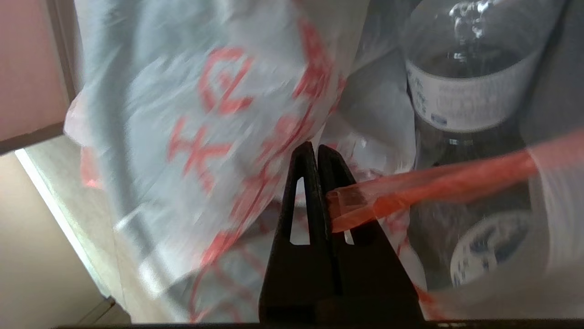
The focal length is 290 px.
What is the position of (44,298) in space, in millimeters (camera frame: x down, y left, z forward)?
(374, 703, 828)

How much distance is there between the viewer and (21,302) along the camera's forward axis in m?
0.786

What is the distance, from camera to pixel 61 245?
0.845 metres

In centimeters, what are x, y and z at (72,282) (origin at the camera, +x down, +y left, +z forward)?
(35.2, 66.3, 88.0)

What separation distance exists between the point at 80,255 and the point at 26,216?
19.0 centimetres

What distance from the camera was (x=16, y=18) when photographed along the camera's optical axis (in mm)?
400

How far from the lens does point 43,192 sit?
0.785m

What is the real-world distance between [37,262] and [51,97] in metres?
0.585

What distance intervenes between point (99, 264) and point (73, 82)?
0.601m

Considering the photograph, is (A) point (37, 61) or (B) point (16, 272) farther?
(B) point (16, 272)

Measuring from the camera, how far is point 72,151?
2.121 ft

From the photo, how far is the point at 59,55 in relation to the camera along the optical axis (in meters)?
0.462

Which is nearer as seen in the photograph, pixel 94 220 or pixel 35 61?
pixel 35 61

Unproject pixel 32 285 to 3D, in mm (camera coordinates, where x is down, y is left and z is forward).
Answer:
(327, 711, 800)

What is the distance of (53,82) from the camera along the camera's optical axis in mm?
468

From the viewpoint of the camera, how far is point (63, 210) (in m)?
0.805

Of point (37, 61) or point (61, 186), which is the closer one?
point (37, 61)

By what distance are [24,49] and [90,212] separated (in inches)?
17.67

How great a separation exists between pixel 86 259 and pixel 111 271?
0.338ft

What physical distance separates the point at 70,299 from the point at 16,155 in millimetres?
448

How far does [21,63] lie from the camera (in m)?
0.424
